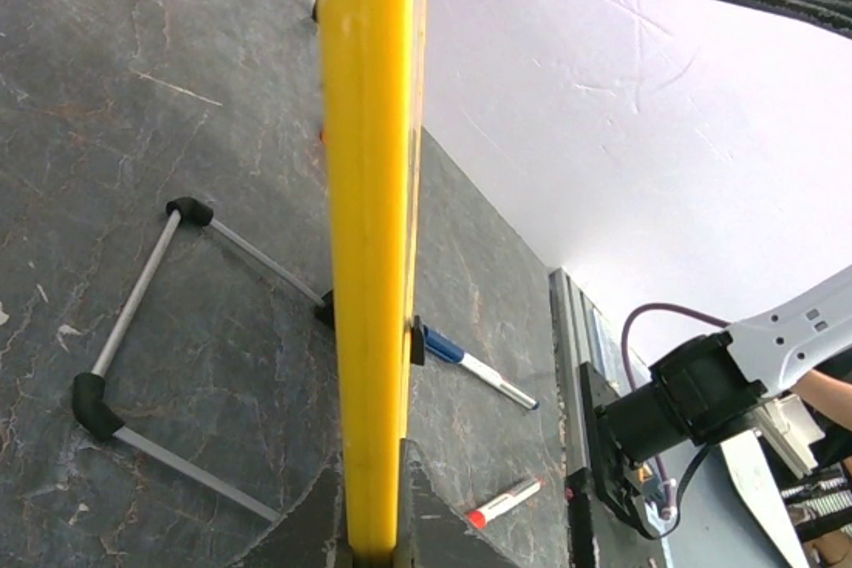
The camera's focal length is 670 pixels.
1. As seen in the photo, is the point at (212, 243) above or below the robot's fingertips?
above
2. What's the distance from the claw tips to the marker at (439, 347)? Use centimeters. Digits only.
32.5
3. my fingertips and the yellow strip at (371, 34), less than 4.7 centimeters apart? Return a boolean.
false
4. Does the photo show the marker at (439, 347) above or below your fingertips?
above
